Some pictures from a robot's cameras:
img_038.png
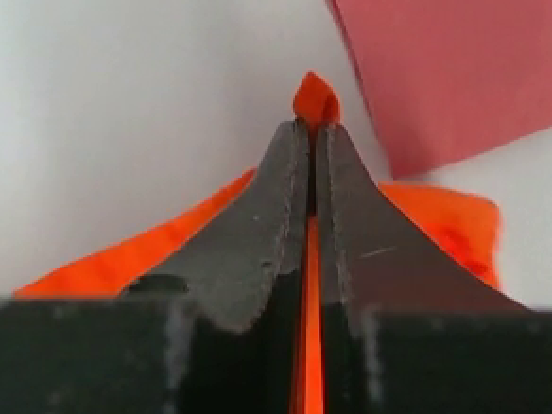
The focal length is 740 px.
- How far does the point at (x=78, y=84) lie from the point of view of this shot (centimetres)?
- The depth is 52.2 centimeters.
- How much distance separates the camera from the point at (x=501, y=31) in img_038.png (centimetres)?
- 45.8 centimeters.
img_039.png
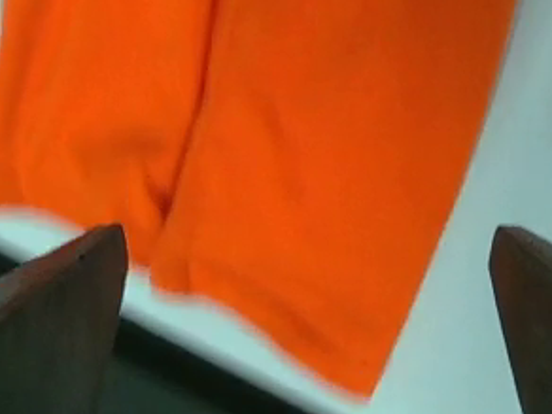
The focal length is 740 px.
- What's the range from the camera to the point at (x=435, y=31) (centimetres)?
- I'd say 26.4 centimeters.
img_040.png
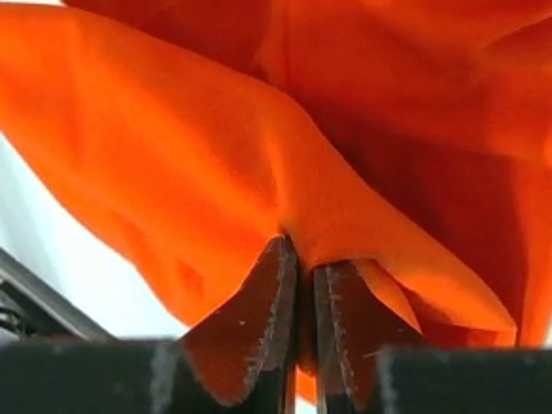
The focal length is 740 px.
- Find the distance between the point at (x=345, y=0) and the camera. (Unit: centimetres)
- I'd say 20.6 centimeters.
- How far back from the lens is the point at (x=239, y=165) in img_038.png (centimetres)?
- About 49.4 centimeters.
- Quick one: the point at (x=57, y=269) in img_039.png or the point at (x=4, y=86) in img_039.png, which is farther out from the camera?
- The point at (x=4, y=86) in img_039.png sits farther back.
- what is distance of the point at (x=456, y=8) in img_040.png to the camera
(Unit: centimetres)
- Its depth is about 18.6 centimeters.
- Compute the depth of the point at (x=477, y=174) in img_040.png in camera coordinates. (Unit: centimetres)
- Roughly 21.5 centimeters from the viewpoint.
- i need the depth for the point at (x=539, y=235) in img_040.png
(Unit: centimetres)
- The camera is 21.3 centimeters from the point at (x=539, y=235) in img_040.png.
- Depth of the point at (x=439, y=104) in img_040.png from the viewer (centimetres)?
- Approximately 21.0 centimeters.
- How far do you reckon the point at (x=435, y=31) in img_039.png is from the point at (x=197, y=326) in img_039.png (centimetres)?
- roughly 20.3 centimeters
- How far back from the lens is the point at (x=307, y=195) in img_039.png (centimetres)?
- The camera is 31.8 centimeters from the point at (x=307, y=195) in img_039.png.
